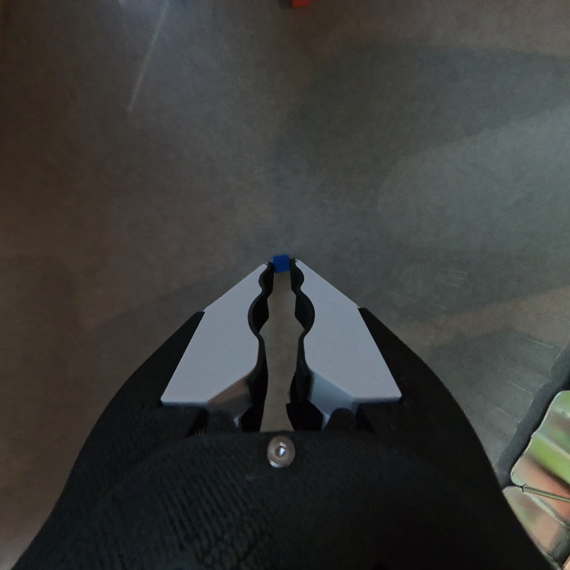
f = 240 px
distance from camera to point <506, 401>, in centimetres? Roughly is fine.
20 centimetres
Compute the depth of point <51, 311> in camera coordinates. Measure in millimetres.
151 millimetres
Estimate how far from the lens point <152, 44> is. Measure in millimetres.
133 millimetres
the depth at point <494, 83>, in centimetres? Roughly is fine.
16 centimetres
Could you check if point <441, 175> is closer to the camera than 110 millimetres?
no
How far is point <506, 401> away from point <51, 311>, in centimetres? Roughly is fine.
35 centimetres
